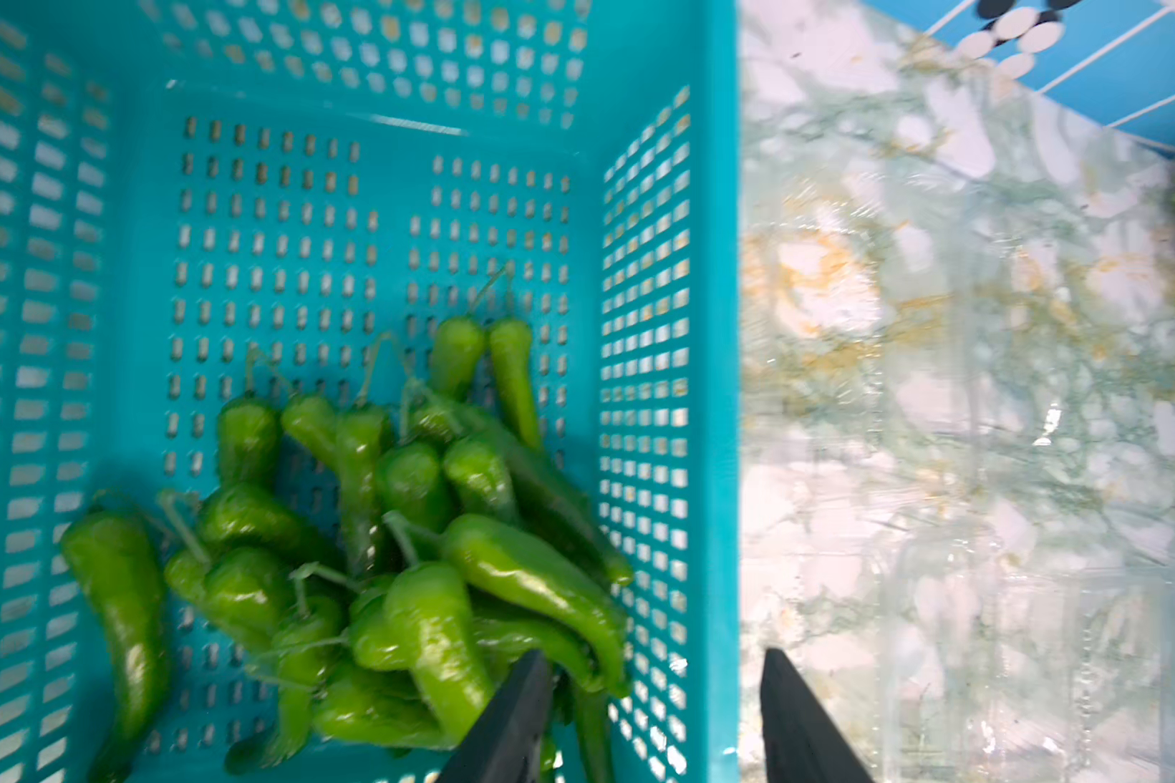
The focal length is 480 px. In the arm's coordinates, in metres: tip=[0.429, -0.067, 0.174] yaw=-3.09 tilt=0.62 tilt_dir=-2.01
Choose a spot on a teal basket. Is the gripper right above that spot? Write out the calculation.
Teal basket: pixel (716, 372)
Where the gripper would land: (566, 572)
Error right in the picture ~ 0.044 m
Error up in the picture ~ 0.066 m
Picture right, in the arm's axes = (cos(yaw), sin(yaw)) = (cos(-3.09), sin(-3.09)) = (-0.999, -0.052)
Picture up, in the arm's axes = (-sin(yaw), cos(yaw)) = (0.052, -0.999)
Move = error right * picture right + error up * picture up = 0.044 * (-0.999, -0.052) + 0.066 * (0.052, -0.999) = (-0.041, -0.068) m
New position = tip + move = (0.429, -0.067) + (-0.041, -0.068) = (0.388, -0.135) m
Length of the move = sqrt((-0.041)**2 + (-0.068)**2) = 0.079 m
Lined up (within 0.02 m)? 0.079 >= 0.02, so no
